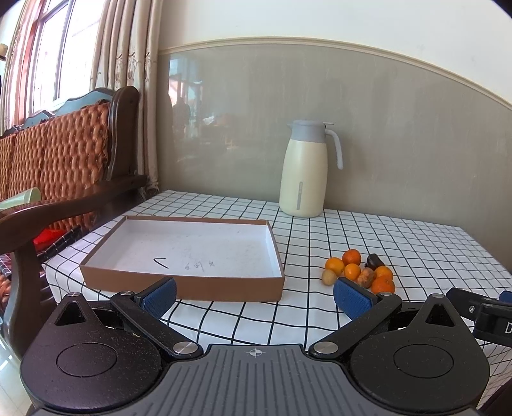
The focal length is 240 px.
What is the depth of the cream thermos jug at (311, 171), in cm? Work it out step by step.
Real size ≈ 26.8 cm
Opposite edges: (306, 217), (318, 121)
Size in the image = √((318 - 306)² + (217 - 121)²) = 97 px
Depth = focal length · real size / size in the image = 240 · 26.8 / 97 = 66.3 cm
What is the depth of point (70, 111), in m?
0.716
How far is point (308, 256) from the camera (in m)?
0.485
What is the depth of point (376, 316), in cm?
7.5
